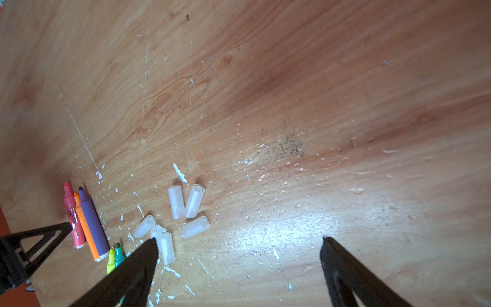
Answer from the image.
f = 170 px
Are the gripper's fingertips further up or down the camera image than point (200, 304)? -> In the camera image, the gripper's fingertips appear further up.
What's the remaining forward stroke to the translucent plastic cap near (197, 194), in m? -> Roughly 0.092m ahead of the tips.
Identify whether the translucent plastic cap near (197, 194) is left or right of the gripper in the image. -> I'd say left.
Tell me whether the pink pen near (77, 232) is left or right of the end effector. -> My answer: left.
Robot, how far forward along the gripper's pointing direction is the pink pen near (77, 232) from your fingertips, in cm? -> The pink pen near (77, 232) is 15.6cm ahead.
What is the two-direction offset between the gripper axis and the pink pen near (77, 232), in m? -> It's 0.304m left and 0.183m down in the gripper's frame.
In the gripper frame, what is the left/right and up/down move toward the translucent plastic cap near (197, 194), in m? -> Go 0.051m left and 0.043m down.
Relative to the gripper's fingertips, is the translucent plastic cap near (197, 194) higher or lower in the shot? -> The translucent plastic cap near (197, 194) is higher in the shot.
